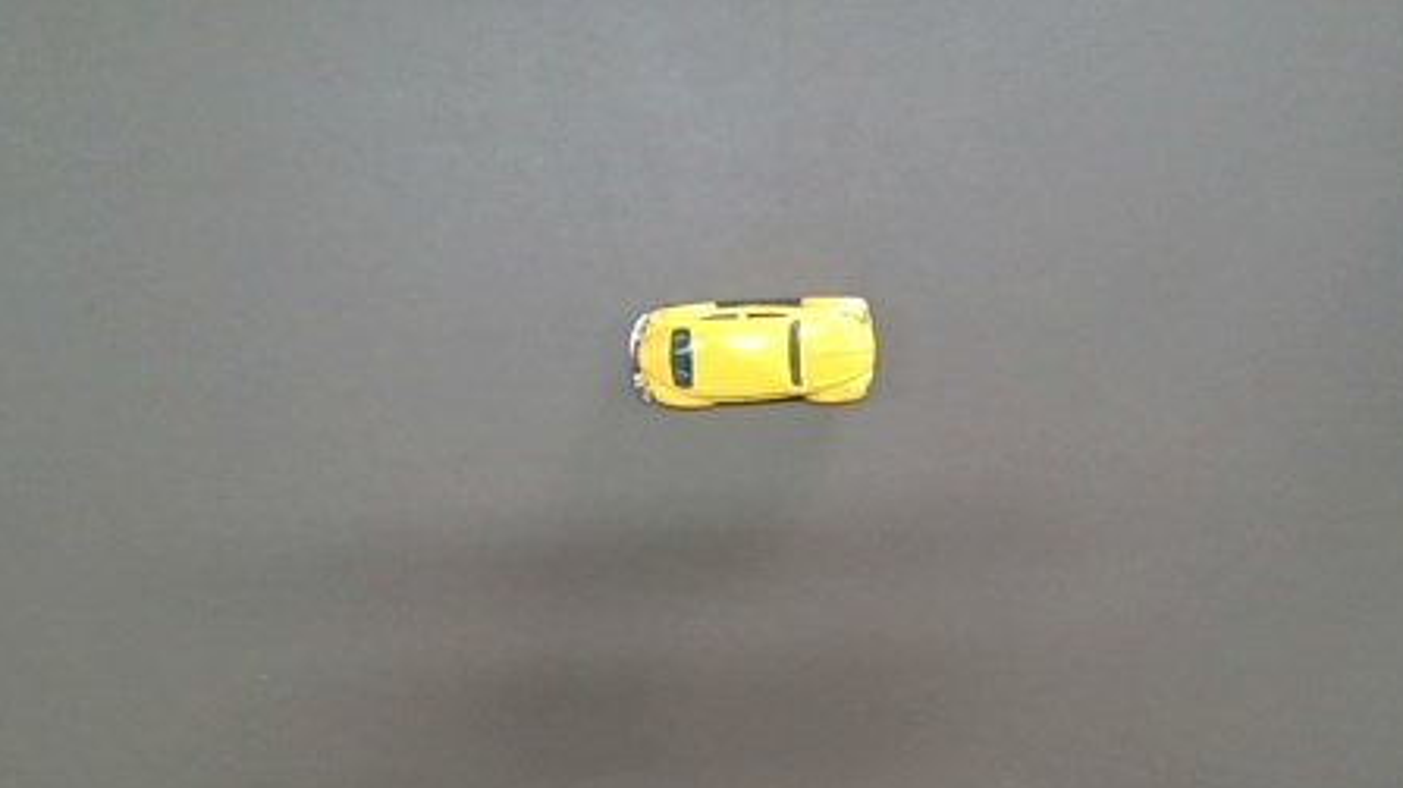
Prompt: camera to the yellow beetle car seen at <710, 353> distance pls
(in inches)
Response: 20.8 in

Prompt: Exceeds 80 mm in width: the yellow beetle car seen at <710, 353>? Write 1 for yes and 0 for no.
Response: 0

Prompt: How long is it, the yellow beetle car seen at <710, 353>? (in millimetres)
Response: 107 mm

